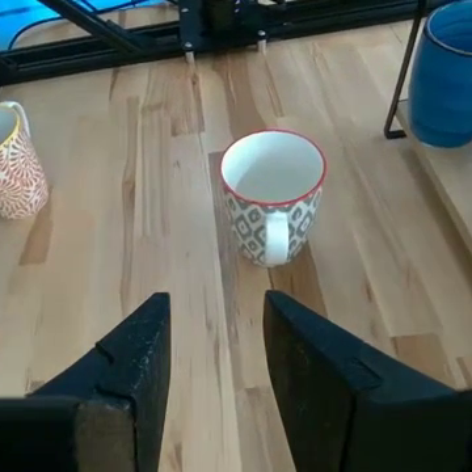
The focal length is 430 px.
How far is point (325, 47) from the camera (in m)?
0.603
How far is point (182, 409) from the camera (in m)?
0.341
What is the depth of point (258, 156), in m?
0.372
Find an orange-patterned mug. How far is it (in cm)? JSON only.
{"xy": [0, 133], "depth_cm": 45.5}
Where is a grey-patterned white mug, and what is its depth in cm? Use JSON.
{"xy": [273, 165], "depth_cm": 37.5}
